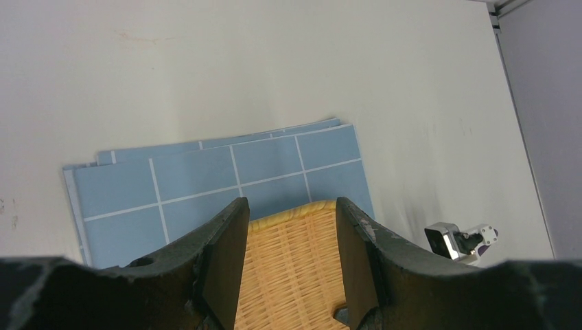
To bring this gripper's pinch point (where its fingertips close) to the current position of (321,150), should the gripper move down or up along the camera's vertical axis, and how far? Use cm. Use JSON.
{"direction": "up", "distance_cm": 3.8}

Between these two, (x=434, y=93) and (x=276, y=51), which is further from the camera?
(x=434, y=93)

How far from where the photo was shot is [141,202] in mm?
287

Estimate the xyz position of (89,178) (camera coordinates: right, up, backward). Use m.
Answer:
(-0.190, -0.012, -0.272)

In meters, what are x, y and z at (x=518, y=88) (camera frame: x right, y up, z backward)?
(0.497, 0.173, -0.654)

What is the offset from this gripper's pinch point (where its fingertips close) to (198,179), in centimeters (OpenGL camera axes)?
(-10.1, 0.5, -16.3)

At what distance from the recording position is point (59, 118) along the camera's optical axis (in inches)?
10.62

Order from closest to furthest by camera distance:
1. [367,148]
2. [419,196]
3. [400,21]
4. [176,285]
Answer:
[176,285] → [367,148] → [419,196] → [400,21]

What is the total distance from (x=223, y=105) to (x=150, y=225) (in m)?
0.148

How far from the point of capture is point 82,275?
0.124 feet

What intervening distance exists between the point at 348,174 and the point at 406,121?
0.141 m

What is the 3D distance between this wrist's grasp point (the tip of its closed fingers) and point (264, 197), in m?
0.194

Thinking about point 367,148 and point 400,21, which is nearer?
point 367,148

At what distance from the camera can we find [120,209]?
0.279 m

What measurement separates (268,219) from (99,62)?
0.761ft

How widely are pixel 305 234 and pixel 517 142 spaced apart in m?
0.494

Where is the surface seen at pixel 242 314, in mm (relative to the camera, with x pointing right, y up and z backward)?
(-54, -151, -300)

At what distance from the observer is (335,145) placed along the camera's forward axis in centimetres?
38.9

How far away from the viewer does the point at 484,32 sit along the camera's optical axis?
0.577m

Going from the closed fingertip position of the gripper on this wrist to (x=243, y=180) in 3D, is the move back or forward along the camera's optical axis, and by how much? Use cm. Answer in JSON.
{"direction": "forward", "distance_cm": 18.3}

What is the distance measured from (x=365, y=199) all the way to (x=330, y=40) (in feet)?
0.733

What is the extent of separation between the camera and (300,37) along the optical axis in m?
0.393

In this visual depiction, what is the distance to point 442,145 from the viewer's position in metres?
0.478

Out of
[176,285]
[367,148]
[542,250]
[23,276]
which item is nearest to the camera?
[23,276]

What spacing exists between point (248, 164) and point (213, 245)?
0.835ft

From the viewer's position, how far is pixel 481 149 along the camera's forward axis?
519 mm

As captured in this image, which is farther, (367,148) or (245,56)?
(367,148)
